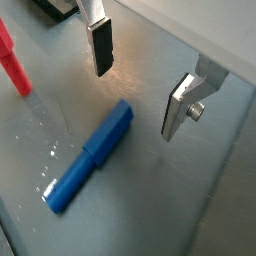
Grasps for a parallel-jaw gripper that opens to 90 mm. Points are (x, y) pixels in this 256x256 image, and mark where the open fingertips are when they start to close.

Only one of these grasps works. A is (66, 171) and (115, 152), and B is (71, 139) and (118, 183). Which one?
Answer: B

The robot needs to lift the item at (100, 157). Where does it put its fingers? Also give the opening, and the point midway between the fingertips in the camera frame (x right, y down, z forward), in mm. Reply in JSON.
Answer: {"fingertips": [[81, 140], [110, 174]], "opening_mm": 41, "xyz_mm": [-29, 21, 153]}

